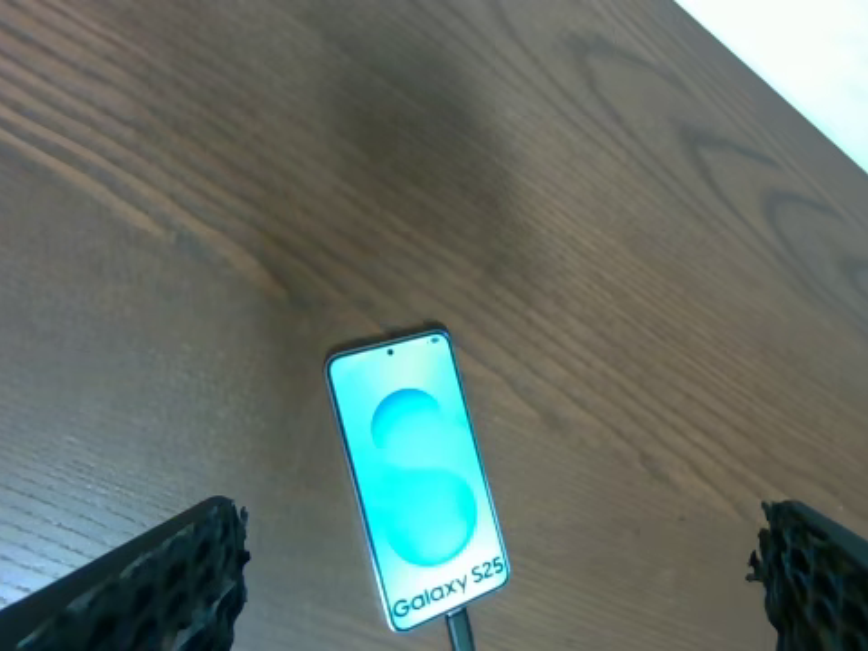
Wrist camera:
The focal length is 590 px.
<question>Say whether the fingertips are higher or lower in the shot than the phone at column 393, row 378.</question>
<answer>In the shot, the fingertips appear lower than the phone at column 393, row 378.</answer>
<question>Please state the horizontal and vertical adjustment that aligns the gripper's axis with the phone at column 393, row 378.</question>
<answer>It's 0.056 metres to the left and 0.089 metres down.</answer>
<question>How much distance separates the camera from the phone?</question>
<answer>Somewhere near 0.310 metres.</answer>
